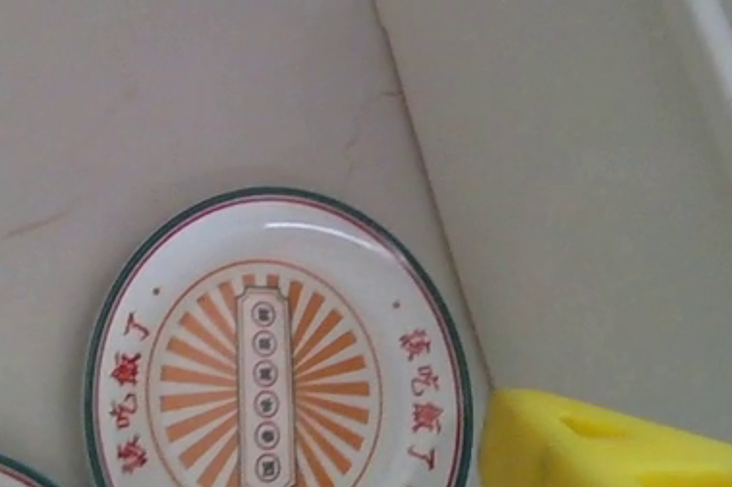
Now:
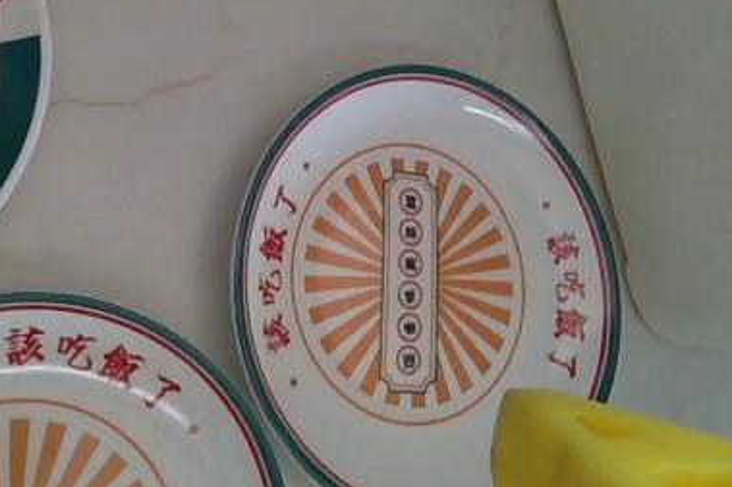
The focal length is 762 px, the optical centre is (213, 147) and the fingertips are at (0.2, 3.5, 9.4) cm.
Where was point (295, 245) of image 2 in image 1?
[149, 367]
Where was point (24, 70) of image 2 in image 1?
out of view
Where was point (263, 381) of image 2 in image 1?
out of view
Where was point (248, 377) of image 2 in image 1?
out of view
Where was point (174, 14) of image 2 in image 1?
[26, 159]
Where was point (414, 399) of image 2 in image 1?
out of view
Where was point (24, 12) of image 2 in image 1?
out of view
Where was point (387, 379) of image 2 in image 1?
out of view
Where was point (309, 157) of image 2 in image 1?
[160, 282]
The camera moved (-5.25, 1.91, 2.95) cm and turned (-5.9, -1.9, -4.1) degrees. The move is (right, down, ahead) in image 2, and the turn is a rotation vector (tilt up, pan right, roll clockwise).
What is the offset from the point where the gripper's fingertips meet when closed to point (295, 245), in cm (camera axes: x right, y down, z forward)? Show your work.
Same point in image 1: (149, 367)
Lens distortion: small
With the camera's turn undone = (149, 367) rotated by (5.9, 1.9, 4.1) degrees = (163, 280)
Shift in x = 163 - 295 = -132 px
Pixels from centre = 163 - 213 = -50 px
Depth = (focal length × move right - pixels from centre × move ahead) / shift = (762 × (-5.25) - (-50) × 2.95) / (-132) = (-4000.5 - (-147.5)) / (-132) = -3853 / (-132) = 29.2 cm
Right of the camera = (x - centre x) × depth / focal length = (295 - 213) × 29.2 / 762 = 3.1 cm
Down from the camera = (y - centre y) × depth / focal length = (245 - 147) × 29.2 / 762 = 3.8 cm
From the fingertips = (right, down, depth) - fingertips = (3.1, 3.8, 29.2) - (0.2, 3.5, 9.4) = (2.9, 0.3, 19.8) cm
Between the fingers? no
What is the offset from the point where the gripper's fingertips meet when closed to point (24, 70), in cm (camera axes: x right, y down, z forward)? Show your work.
Same point in image 1: out of view, so can't triangulate
Depth by eye ≈ 25.9 cm
Right of the camera = (x - centre x) × depth / focal length = (24 - 213) × 25.9 / 762 = -6.4 cm
Down from the camera = (y - centre y) × depth / focal length = (70 - 147) × 25.9 / 762 = -2.6 cm
From the fingertips = (right, down, depth) - fingertips = (-6.4, -2.6, 25.9) - (0.2, 3.5, 9.4) = (-6.6, -6.1, 16.5) cm
Between the fingers? no
